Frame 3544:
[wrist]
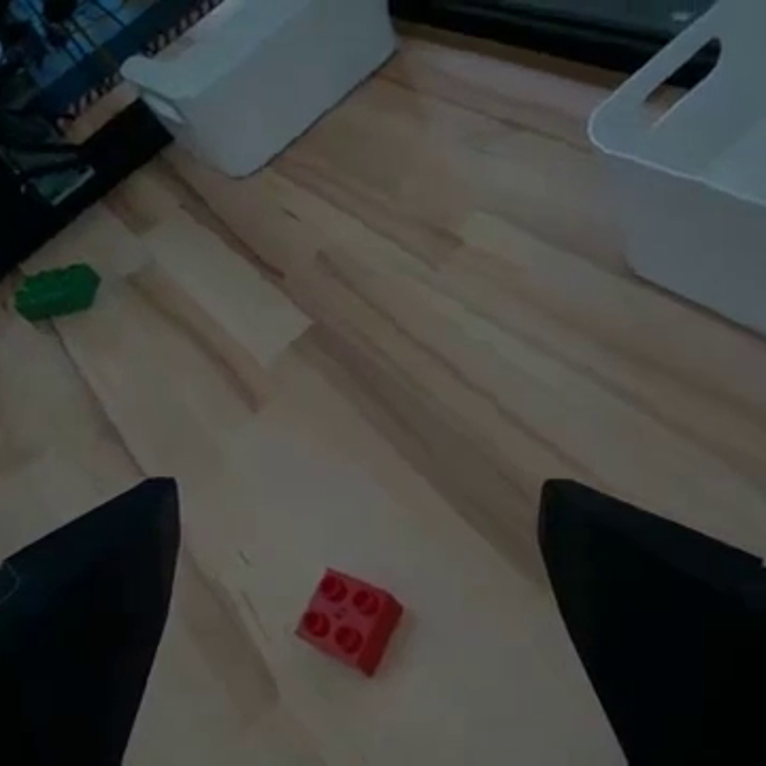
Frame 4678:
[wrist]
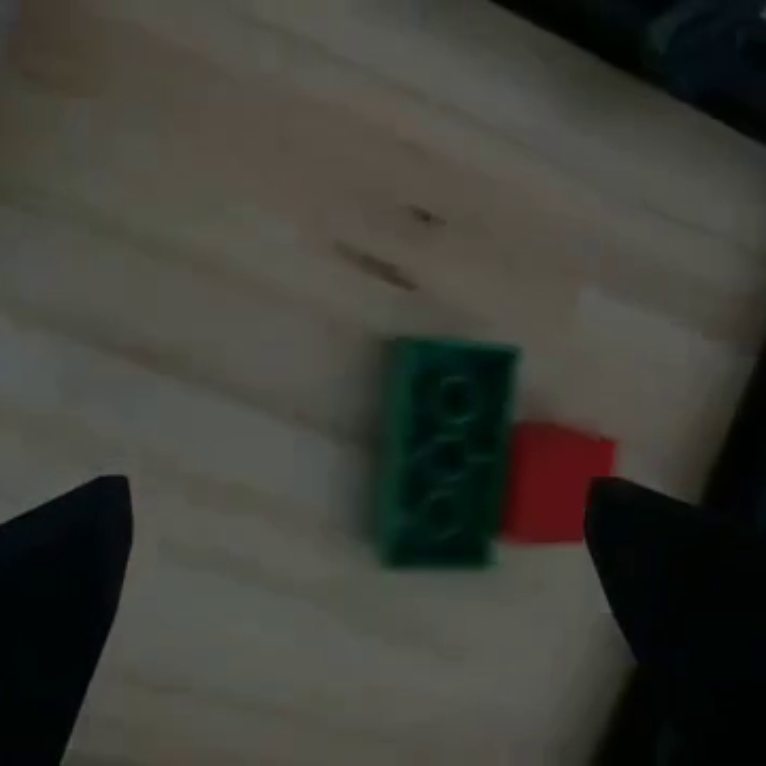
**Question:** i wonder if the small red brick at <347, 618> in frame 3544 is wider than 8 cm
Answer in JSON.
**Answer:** {"estimate": false}

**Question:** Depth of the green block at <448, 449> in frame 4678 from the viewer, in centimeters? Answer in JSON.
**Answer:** {"estimate_cm": 19.4}

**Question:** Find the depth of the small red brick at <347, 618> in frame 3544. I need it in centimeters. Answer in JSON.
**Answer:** {"estimate_cm": 28.4}

